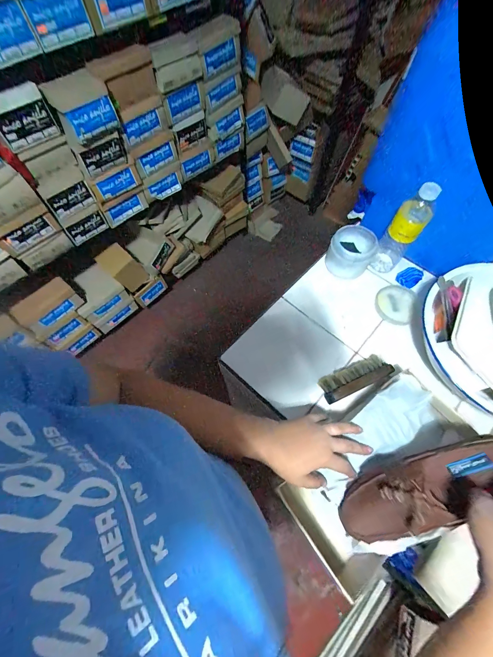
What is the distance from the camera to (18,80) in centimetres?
59.2

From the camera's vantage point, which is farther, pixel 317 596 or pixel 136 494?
pixel 317 596

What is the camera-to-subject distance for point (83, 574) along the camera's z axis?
136 mm

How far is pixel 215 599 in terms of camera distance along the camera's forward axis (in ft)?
0.53

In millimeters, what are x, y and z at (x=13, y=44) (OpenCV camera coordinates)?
(-488, -596, 579)

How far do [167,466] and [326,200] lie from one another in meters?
2.05

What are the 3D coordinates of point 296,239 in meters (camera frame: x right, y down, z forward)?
(0.372, -0.666, 2.057)

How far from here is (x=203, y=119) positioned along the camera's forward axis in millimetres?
1030

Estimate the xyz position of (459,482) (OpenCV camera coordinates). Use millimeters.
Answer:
(275, 198, 356)

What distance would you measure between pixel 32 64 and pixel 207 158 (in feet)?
2.08

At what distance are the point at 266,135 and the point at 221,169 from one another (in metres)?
0.39

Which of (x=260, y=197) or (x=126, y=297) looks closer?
(x=126, y=297)

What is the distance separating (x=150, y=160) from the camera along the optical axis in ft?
3.18

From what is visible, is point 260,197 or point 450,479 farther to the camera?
point 260,197

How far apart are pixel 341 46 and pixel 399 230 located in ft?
3.72

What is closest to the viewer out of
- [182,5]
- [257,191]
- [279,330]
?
[279,330]

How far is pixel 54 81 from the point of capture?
0.63 meters

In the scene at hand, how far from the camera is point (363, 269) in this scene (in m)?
0.63

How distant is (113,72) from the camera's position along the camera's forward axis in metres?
0.75

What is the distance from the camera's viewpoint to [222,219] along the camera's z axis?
4.730ft

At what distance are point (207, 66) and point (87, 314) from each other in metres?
1.04

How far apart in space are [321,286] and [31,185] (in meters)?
0.85

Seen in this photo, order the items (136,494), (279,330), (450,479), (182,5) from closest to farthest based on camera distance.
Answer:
(136,494) < (450,479) < (279,330) < (182,5)
